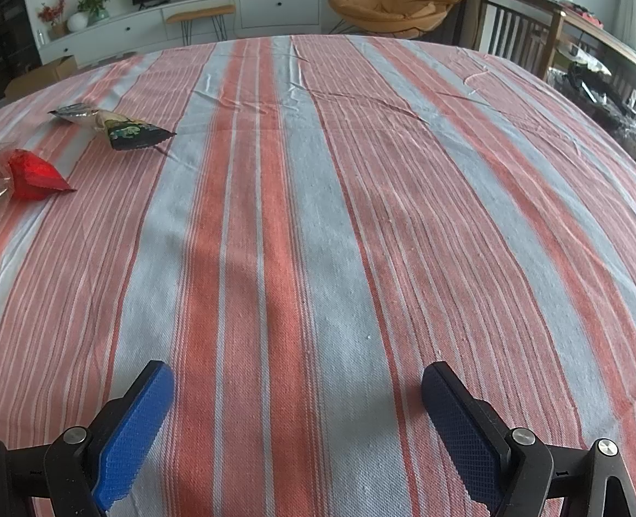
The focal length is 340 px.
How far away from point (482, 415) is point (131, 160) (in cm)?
24.7

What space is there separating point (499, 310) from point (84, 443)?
162mm

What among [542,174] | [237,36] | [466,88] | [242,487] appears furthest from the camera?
[237,36]

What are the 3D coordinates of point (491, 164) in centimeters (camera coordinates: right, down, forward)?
(12.8, -7.0, 21.8)

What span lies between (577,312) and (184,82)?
0.388 meters

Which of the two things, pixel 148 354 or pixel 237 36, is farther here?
pixel 237 36

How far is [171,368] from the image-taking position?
0.116 meters

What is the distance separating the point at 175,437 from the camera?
3.88 inches

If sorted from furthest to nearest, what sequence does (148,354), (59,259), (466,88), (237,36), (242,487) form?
(237,36)
(466,88)
(59,259)
(148,354)
(242,487)

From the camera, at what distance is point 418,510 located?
0.283 feet

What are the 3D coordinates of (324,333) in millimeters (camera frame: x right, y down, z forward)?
(3, 29, 129)

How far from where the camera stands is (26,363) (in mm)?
107

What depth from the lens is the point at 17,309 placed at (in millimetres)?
125

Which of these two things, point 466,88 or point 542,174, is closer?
point 542,174

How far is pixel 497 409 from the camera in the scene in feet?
0.359

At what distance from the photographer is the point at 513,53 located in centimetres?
150.3

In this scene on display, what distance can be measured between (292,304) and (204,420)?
0.058m

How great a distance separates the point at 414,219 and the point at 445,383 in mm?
100

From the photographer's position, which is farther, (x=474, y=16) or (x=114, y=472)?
(x=474, y=16)

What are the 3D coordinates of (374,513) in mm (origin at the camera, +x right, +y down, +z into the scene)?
(20, 82, 86)

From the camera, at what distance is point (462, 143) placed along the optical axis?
0.764ft

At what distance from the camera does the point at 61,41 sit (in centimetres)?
179.2

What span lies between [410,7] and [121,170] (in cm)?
199.7
